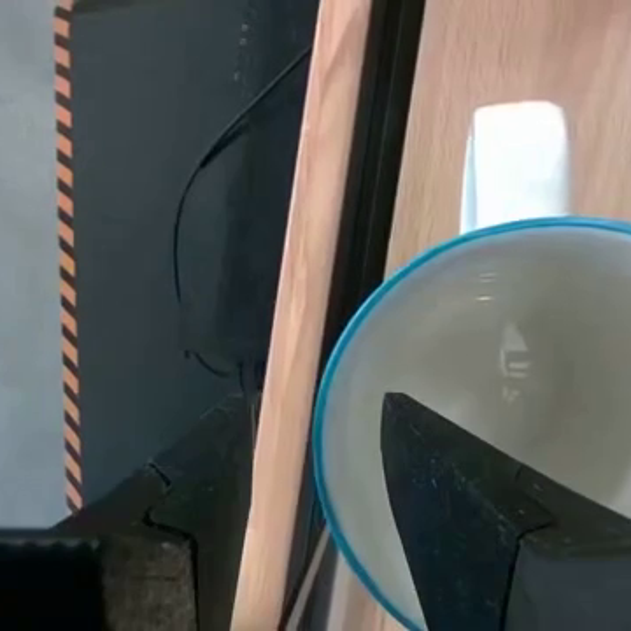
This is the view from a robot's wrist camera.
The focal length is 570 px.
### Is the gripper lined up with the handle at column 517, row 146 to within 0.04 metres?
No

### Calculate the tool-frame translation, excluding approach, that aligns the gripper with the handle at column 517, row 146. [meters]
Right 0.037 metres / up 0.050 metres

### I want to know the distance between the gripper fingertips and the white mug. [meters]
~0.056 metres

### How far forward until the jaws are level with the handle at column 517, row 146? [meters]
~0.017 metres

